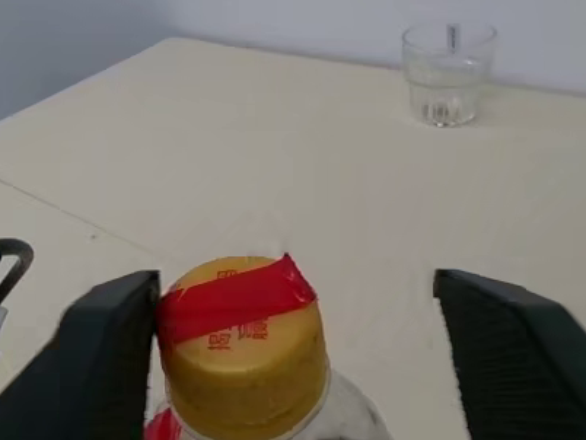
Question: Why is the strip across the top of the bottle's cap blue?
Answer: The strip across the cap is red, not blue.

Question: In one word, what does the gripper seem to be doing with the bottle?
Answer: Grasping

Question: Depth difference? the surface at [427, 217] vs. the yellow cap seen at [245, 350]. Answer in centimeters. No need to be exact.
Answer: 36 centimeters

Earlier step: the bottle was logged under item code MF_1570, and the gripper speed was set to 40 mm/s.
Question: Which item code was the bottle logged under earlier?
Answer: MF_1570

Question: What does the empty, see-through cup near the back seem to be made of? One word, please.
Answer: Glass

